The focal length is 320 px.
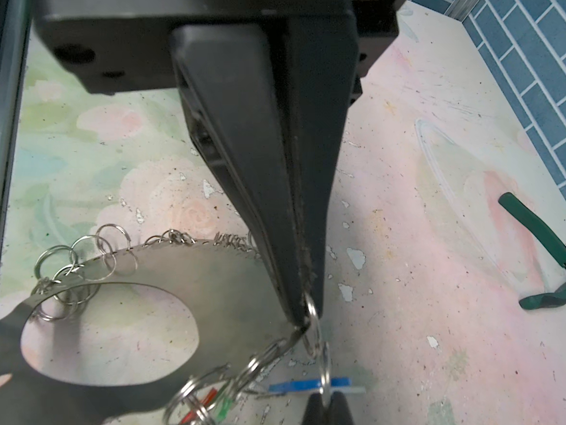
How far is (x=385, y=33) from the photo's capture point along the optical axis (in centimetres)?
11.1

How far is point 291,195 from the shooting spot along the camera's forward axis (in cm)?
9.1

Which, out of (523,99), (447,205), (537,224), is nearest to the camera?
(447,205)

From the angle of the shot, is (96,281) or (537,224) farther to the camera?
(537,224)

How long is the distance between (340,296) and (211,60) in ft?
0.75

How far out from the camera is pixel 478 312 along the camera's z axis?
1.045ft

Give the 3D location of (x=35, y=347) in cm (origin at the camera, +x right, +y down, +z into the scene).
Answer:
(-13.5, 7.0, 19.8)

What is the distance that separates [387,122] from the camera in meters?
0.41

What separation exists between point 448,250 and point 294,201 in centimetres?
31.6

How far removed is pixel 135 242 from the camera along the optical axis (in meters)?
0.24

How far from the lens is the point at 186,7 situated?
7.6 centimetres

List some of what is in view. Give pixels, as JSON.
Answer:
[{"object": "green tag", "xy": [225, 404]}, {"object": "red tag", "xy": [191, 414]}]

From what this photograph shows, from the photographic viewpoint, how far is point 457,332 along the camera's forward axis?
29.8cm

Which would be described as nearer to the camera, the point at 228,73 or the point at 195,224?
the point at 228,73

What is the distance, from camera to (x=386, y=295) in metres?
0.29

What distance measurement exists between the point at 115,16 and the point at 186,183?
0.21m

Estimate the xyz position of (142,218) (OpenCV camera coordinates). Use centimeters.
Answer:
(-9.9, 0.5, 25.1)

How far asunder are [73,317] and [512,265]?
1.443ft
